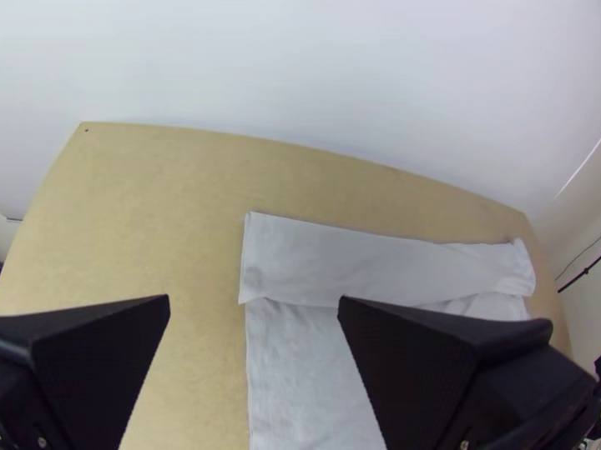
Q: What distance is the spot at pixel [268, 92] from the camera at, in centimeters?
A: 42.3 centimeters.
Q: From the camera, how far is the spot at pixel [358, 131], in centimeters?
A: 51.1 centimeters.
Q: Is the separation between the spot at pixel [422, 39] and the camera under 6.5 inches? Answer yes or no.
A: No.
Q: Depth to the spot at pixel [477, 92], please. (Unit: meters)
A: 0.446 meters.
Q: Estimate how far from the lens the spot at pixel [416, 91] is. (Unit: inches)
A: 17.6 inches.
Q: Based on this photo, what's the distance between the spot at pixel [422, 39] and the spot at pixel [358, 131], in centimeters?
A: 21.5 centimeters.
